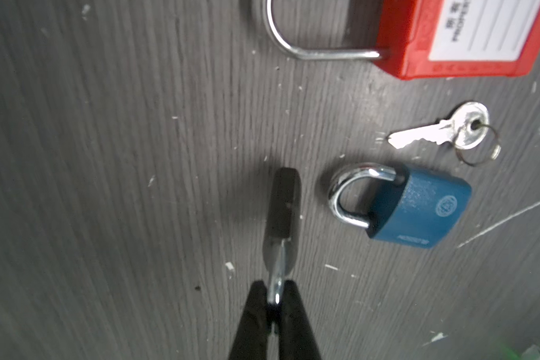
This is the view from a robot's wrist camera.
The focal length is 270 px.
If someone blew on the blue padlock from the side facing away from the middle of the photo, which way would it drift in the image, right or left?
Left
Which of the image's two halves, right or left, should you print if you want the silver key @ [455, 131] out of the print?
Left
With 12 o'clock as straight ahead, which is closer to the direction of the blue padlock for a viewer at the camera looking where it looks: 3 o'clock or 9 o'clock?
3 o'clock
